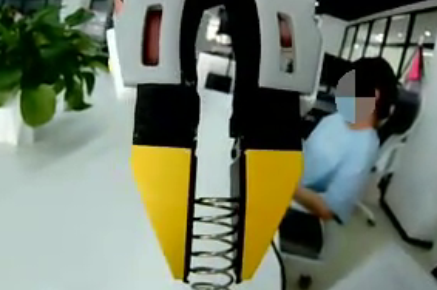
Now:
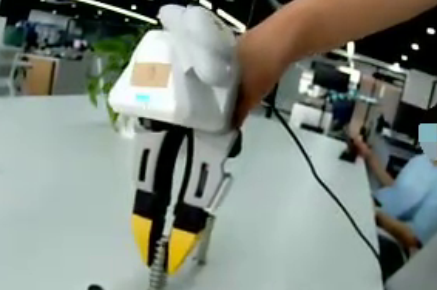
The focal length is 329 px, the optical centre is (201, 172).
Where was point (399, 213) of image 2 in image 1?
[311, 183]
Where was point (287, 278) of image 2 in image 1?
out of view
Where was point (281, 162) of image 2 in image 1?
hidden
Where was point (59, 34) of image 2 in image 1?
out of view
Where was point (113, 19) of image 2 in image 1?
out of view
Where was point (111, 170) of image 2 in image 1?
out of view
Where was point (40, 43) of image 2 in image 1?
out of view
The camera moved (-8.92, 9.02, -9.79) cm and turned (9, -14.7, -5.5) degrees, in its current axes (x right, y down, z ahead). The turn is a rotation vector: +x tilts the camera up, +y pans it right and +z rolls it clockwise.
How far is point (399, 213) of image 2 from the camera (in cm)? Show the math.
Same point in image 1: (311, 183)
Lens distortion: too large to triangulate
Depth ≈ 104.2 cm
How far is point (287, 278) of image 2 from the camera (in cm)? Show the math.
Same point in image 1: out of view, so can't triangulate
Depth ≈ 35.6 cm
